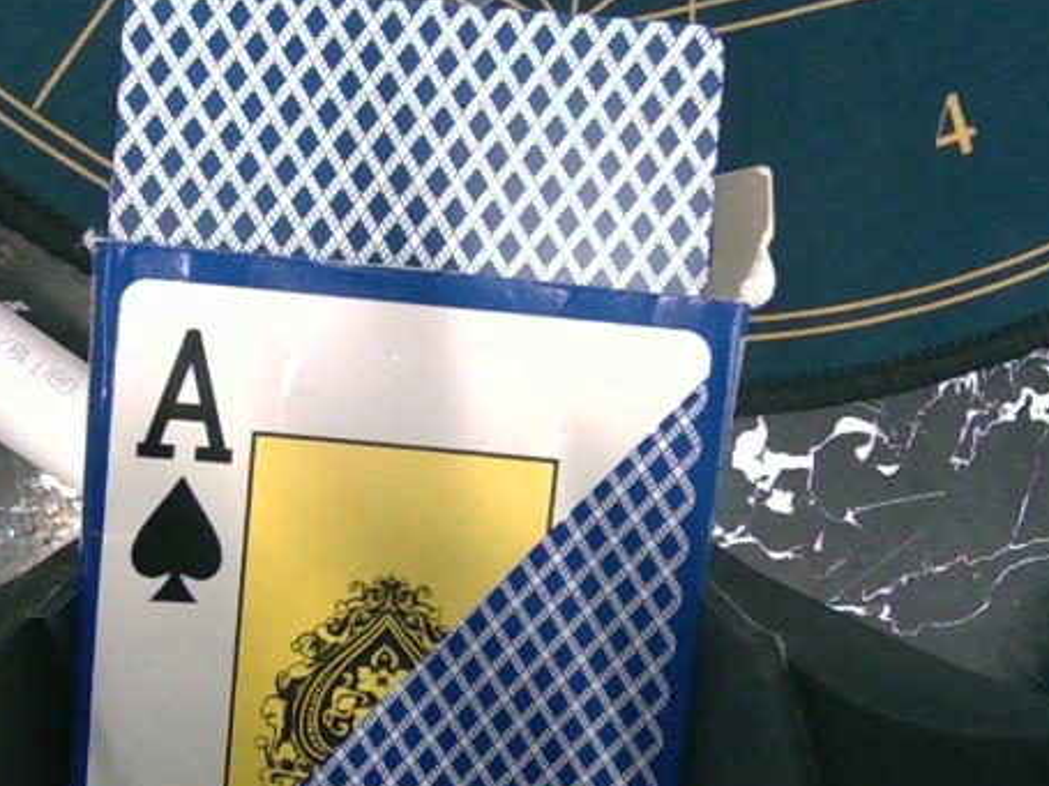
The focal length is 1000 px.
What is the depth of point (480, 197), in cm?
10.2
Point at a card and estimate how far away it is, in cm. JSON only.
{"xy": [356, 422], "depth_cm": 10.1}
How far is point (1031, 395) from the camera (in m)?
0.266
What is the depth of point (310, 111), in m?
0.101
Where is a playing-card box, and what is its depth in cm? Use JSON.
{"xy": [397, 505], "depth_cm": 10.2}
